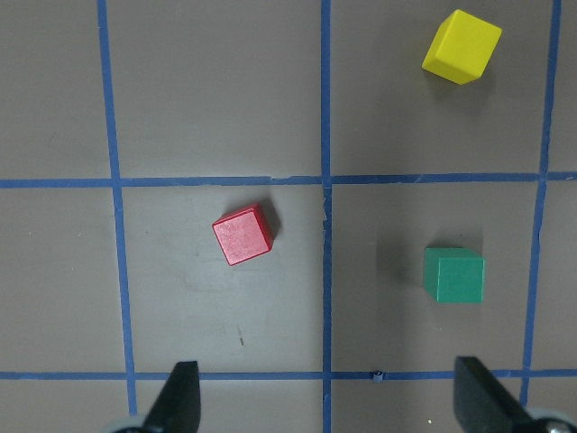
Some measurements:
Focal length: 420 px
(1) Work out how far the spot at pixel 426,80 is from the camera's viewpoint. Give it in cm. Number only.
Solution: 45.2
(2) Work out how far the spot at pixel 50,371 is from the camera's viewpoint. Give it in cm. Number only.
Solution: 51.4
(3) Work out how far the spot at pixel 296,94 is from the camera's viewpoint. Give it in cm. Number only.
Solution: 45.7
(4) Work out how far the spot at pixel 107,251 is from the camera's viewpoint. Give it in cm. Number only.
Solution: 48.9
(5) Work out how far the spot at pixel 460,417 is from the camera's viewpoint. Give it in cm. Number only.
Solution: 14.1
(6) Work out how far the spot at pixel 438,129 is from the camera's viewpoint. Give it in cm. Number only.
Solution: 46.0
